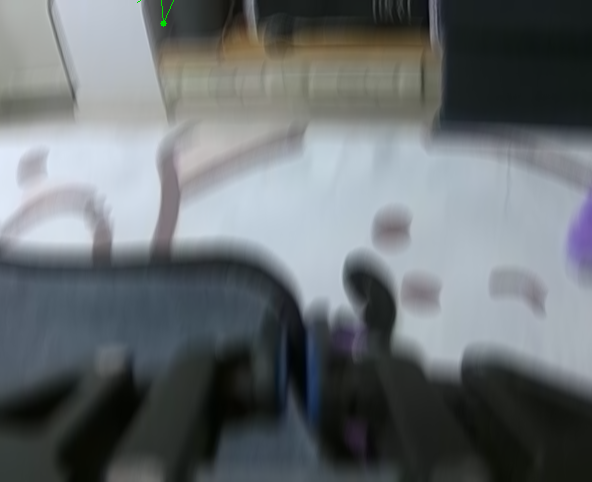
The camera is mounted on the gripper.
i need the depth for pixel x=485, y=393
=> Its depth is about 3.1 inches.
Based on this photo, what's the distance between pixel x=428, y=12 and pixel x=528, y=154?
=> Roughly 63.1 inches.
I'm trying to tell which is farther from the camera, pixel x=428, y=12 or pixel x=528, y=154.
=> The more distant is pixel x=428, y=12.
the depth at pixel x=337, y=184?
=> That's 12.1 inches.
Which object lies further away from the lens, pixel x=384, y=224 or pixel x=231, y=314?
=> It would be pixel x=384, y=224.
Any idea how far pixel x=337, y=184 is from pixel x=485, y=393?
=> I'd say 9.3 inches.
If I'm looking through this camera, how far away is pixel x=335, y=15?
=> Depth: 70.8 inches.
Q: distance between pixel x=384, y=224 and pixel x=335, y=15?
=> Estimated: 67.4 inches.
